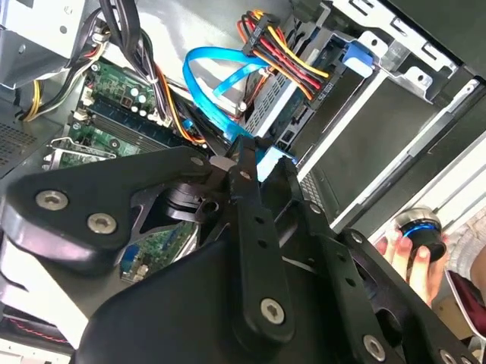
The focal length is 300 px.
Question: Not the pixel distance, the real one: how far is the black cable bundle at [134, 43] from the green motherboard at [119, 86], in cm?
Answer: About 11 cm

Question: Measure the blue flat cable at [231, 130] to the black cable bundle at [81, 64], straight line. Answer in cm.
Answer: About 22 cm

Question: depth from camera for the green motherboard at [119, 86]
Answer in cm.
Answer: About 31 cm

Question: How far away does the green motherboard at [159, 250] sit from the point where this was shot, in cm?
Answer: About 44 cm

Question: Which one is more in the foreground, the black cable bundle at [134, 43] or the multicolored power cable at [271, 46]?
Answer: The multicolored power cable

